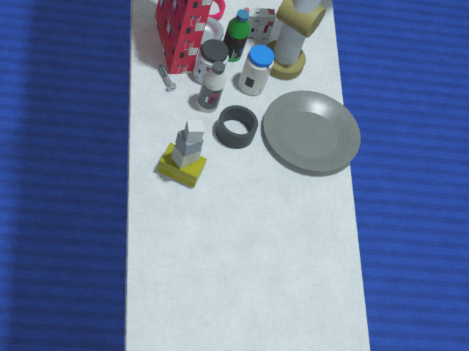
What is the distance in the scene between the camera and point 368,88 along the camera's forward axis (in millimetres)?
4247

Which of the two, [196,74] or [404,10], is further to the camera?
[404,10]

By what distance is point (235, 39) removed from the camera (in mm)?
2922

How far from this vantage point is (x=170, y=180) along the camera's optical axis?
274.9 cm

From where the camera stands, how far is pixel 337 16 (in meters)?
4.418

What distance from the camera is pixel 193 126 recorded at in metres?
2.631

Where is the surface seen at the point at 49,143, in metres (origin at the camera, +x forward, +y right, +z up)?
(3.831, -0.594, 0.102)

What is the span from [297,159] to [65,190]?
1128mm

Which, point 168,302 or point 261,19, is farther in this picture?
point 261,19

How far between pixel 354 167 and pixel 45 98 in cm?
105.5

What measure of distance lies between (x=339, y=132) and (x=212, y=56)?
36.5 cm

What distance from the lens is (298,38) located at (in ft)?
9.504

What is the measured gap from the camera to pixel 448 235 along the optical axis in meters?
3.952

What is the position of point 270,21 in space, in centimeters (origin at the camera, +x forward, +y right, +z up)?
(300.3, 9.1, 38.8)

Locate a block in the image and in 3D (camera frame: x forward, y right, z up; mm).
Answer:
[183,173], at (2724, -116, 4)

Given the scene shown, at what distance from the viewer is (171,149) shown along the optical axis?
274.6 centimetres

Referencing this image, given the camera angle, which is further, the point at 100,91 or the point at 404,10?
the point at 404,10

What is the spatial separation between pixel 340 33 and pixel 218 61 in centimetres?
166.2
